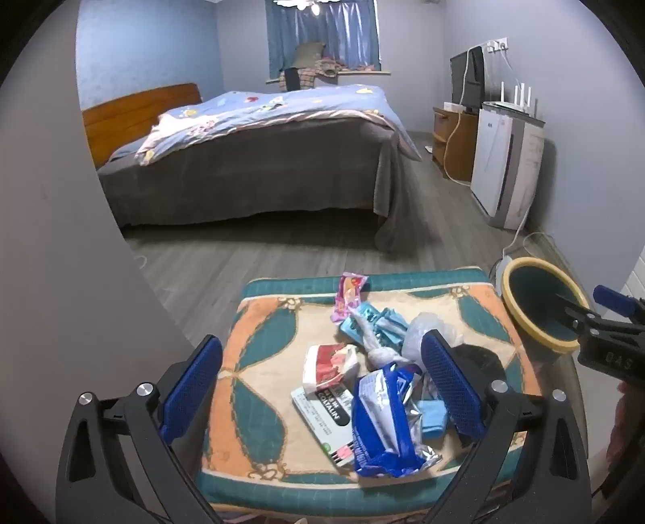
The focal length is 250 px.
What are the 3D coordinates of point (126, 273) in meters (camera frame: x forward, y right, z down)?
(0.241, -0.248, 0.009)

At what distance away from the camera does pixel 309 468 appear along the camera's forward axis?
0.23 m

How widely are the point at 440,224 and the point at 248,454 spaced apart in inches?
44.41

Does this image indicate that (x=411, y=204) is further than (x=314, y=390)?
Yes

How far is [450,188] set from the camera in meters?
1.38

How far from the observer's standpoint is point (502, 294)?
0.39 m

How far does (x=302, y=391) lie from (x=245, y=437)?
0.346ft

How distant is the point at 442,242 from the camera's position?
37.33 inches

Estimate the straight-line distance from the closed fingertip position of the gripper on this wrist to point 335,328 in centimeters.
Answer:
28.4

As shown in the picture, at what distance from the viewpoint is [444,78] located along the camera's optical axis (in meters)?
2.14

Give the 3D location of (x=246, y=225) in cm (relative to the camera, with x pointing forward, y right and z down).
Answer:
(115.9, -37.4, -19.6)

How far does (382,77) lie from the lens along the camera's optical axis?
2.37m

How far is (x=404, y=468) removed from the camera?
0.19 metres

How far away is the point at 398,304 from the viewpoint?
0.43 metres

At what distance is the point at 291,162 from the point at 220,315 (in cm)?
59.5

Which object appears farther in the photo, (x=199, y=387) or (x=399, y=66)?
(x=399, y=66)

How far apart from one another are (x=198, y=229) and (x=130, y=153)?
0.70 metres

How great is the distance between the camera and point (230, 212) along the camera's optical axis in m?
1.05

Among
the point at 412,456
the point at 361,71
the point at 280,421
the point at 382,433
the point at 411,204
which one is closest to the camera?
the point at 412,456

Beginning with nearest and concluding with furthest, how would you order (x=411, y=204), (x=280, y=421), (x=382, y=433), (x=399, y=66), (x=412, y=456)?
(x=412, y=456) → (x=382, y=433) → (x=280, y=421) → (x=411, y=204) → (x=399, y=66)

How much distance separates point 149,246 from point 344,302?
122.9 centimetres

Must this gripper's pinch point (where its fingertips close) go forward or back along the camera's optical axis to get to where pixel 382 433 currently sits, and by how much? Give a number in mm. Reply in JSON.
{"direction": "forward", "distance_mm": 99}

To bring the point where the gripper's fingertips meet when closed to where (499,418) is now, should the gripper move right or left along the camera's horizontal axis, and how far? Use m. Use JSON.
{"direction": "right", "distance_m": 0.051}

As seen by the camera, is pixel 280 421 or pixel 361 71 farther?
pixel 361 71

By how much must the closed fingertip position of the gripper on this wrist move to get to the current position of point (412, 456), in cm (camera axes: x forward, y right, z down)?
(5.9, 9.3, 16.4)

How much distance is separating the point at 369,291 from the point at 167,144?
116.0cm

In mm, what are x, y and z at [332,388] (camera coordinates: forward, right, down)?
(304, 12, 163)
